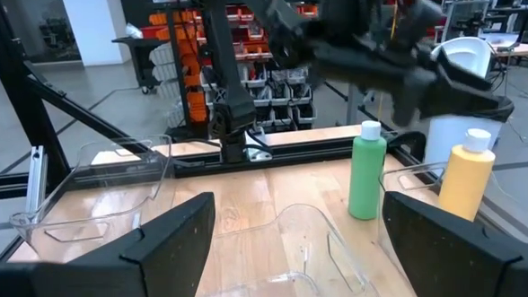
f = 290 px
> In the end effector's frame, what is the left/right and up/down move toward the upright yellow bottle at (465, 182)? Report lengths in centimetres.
Right by 25.0 cm; down by 11.6 cm
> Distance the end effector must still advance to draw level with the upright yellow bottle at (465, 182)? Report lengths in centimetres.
25.0 cm
